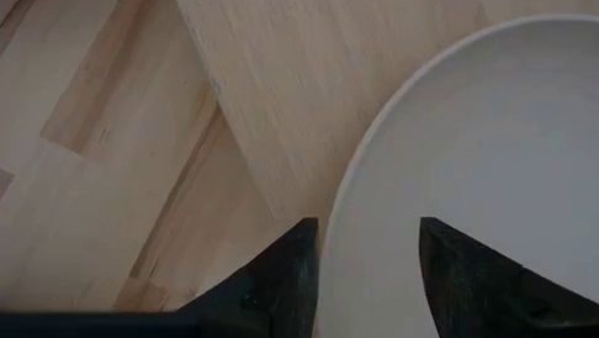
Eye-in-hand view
Q1. From this vantage point, how far off is pixel (x=19, y=238), in cm?
A1. 27.8cm.

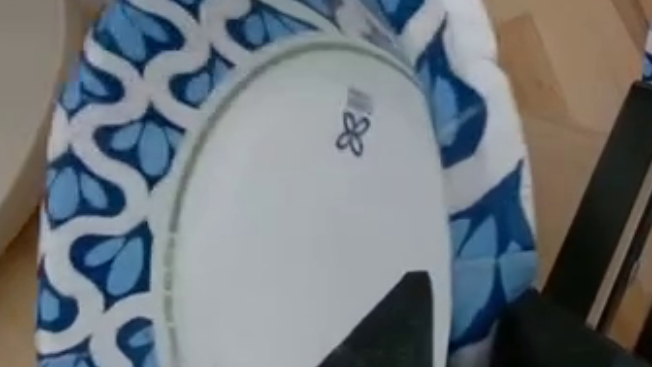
Q2. From this vantage point, how far off is pixel (x=633, y=24), in cm?
A2. 32.7cm.

